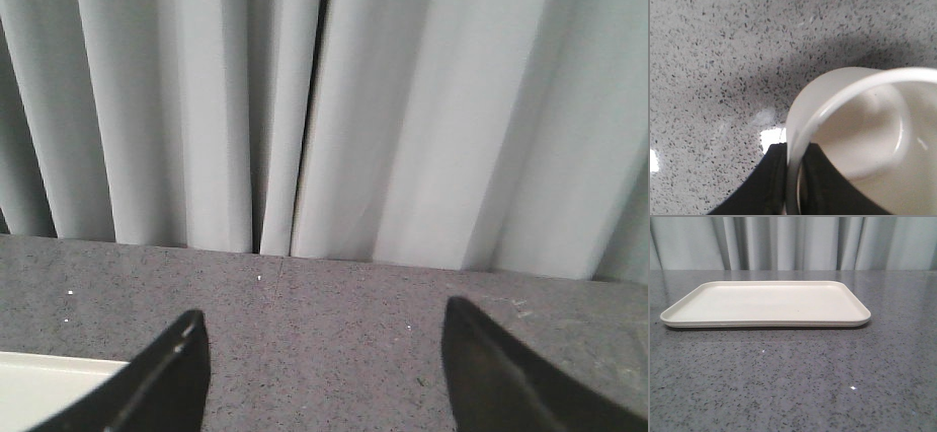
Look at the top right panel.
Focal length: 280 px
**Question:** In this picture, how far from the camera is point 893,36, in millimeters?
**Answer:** 190 millimeters.

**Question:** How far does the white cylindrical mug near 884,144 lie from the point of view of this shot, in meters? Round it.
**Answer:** 0.19 meters.

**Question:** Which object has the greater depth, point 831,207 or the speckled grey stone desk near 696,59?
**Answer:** The speckled grey stone desk near 696,59.

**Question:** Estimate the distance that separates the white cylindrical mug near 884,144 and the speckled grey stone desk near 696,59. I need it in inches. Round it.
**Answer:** 6 inches.

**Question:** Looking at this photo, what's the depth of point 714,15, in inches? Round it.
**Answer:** 8 inches.

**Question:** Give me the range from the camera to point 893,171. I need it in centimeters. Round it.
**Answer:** 18 centimeters.

